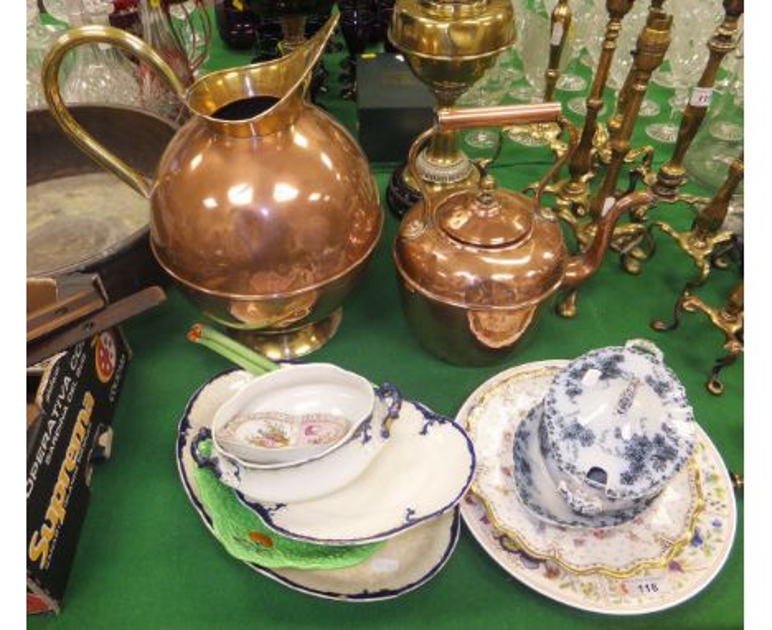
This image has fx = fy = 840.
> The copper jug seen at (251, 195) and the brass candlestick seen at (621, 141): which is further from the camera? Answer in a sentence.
As for the copper jug seen at (251, 195) and the brass candlestick seen at (621, 141), the farther away is the brass candlestick.
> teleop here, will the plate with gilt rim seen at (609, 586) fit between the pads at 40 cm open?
yes
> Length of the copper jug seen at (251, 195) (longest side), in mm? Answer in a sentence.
The estimate for the length of the copper jug seen at (251, 195) is 402 mm.
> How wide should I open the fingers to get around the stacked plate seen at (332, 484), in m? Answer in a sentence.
The stacked plate seen at (332, 484) has a width of 0.291 m.
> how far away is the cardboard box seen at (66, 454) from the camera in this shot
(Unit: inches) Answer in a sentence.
In this image, the depth of the cardboard box seen at (66, 454) is roughly 34.1 in.
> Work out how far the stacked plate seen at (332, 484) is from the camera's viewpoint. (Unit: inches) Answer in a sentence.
Along the camera's viewing axis, the stacked plate seen at (332, 484) is 32.7 in out.
